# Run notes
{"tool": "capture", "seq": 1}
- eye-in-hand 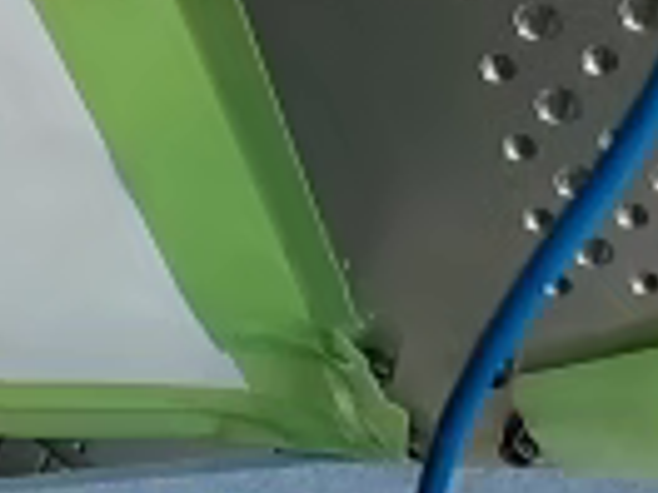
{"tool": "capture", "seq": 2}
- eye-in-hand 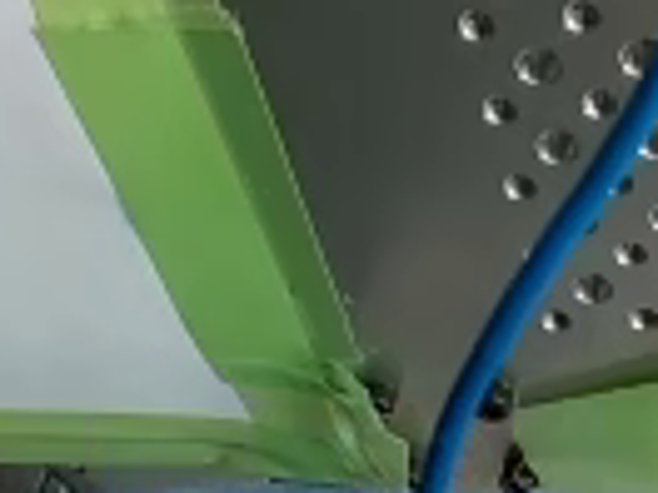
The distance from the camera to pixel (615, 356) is 34.5 cm.
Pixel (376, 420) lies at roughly 38.2 cm from the camera.
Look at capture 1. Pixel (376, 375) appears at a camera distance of 37.7 cm.
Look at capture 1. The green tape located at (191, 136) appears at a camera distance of 33.5 cm.
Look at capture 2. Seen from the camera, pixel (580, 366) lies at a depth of 35.0 cm.
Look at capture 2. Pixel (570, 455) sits 36.4 cm from the camera.
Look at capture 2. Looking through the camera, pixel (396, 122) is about 31.2 cm away.
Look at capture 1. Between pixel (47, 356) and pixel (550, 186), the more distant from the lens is pixel (47, 356).
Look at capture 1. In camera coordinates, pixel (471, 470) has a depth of 39.8 cm.
